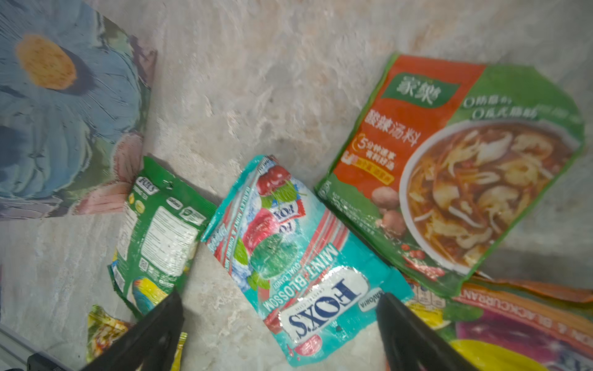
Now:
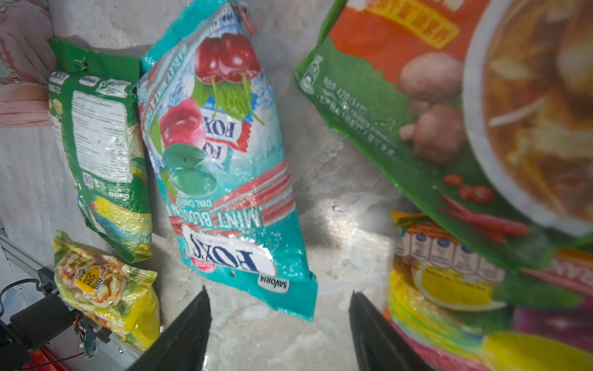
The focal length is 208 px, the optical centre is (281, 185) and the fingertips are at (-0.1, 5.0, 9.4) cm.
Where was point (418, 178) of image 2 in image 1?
[389, 247]
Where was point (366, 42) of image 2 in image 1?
[353, 178]
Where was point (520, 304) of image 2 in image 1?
[457, 320]
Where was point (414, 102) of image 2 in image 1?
[380, 208]
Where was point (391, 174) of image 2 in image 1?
[374, 245]
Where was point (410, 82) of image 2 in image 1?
[376, 199]
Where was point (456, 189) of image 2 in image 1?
[408, 252]
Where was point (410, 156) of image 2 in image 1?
[383, 235]
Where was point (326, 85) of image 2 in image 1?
[334, 196]
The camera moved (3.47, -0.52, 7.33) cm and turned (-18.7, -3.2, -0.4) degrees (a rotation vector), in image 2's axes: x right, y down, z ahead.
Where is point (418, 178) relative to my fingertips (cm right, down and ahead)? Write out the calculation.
In image 1: (389, 247)
Lens distortion: small, but non-square pixels can throw off triangulation
Depth ≈ 8.4 cm
Right of the camera = (x − centre x) × depth / focal length = (418 − 281) × 8.4 / 208 = 5.5 cm
Down from the camera = (y − centre y) × depth / focal length = (178 − 185) × 8.4 / 208 = -0.3 cm
Offset = (right, down, depth) − fingertips = (5.5, -0.3, 8.4) − (-0.1, 5.0, 9.4) = (5.6, -5.3, -1.0) cm
Between the fingers? no
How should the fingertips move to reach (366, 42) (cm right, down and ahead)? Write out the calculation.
In image 1: (353, 178)
Lens distortion: small, but non-square pixels can throw off triangulation
Depth ≈ 8.5 cm
Right of the camera ≈ 3.5 cm
Down from the camera ≈ -5.5 cm
Offset = (right, down, depth) − fingertips = (3.5, -5.5, 8.5) − (-0.1, 5.0, 9.4) = (3.6, -10.5, -0.9) cm
Between the fingers? no
